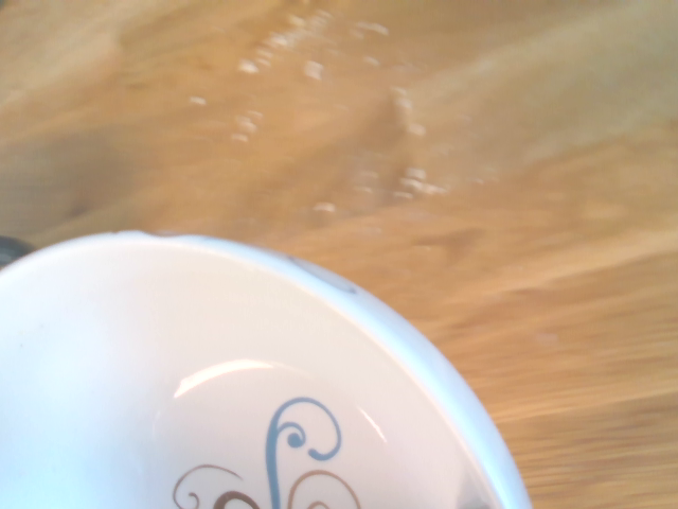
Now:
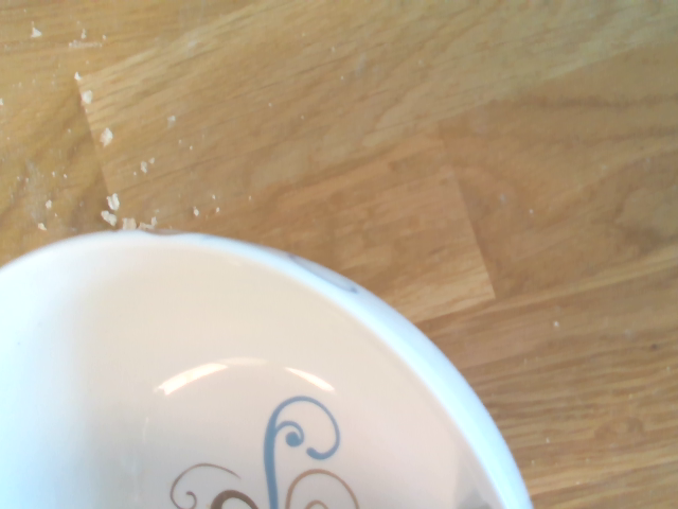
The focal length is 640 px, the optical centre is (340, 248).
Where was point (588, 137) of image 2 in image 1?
out of view
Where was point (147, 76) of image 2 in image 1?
[447, 86]
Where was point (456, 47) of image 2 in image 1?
out of view
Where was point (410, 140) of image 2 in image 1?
[644, 128]
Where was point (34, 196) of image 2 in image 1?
[361, 167]
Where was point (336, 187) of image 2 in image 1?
[584, 161]
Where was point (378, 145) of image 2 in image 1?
[619, 132]
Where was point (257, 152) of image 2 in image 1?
[525, 137]
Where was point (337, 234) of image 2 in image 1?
[584, 194]
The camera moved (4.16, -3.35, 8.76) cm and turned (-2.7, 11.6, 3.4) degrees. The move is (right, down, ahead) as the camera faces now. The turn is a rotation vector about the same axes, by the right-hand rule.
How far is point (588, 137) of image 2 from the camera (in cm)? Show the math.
Match in image 1: out of view, so can't triangulate
Estimated depth ~ 16.2 cm
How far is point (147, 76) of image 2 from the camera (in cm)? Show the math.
Match in image 1: (447, 86)
Lens distortion: small
With the camera's turn undone = (447, 86) rotated by (2.7, -11.6, -3.4) degrees = (306, 53)
Shift in x = 306 - 147 = 159 px
Pixels from centre = 306 - 340 = -34 px
Depth = (focal length * move right - pixels from centre * move ahead) / shift = (640 * 4.16 - (-34) * 8.76) / 159 = (2662.4 - (-297.84)) / 159 = 2960.24 / 159 = 18.6 cm
